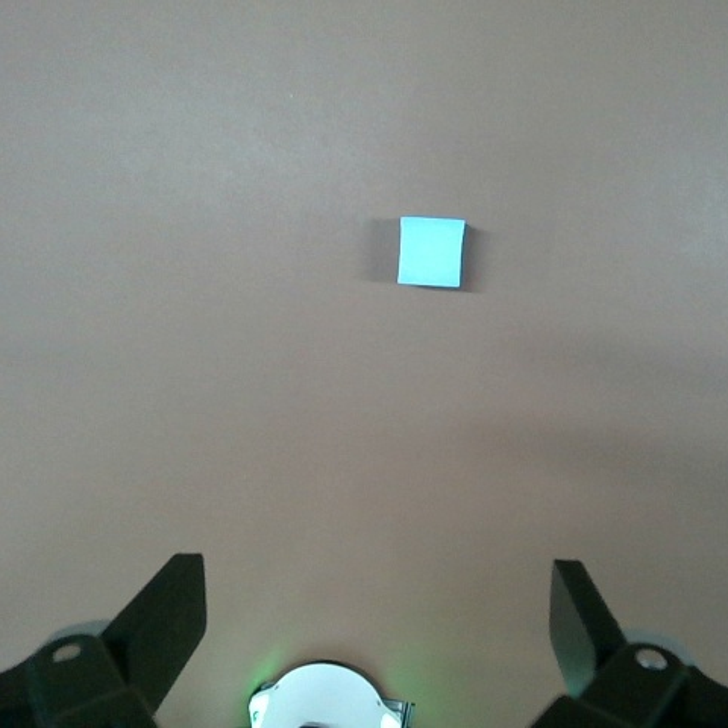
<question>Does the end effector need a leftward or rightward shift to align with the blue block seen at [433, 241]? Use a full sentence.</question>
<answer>To reach the blue block seen at [433, 241], the hand has to go right.</answer>
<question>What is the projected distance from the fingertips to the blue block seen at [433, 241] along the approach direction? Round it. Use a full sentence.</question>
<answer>Counting only the direction the gripper points, the blue block seen at [433, 241] is ahead of the jaw tips by 40 centimeters.</answer>
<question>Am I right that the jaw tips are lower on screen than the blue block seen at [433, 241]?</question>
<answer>Yes.</answer>
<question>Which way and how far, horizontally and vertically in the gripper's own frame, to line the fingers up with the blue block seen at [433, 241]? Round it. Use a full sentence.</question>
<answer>To line the gripper up with the blue block seen at [433, 241] in its own frame, it should move 3 centimeters right and 15 centimeters up.</answer>
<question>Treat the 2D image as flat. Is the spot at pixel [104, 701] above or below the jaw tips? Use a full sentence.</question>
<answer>The spot at pixel [104, 701] appears below the jaw tips in the 2D image.</answer>
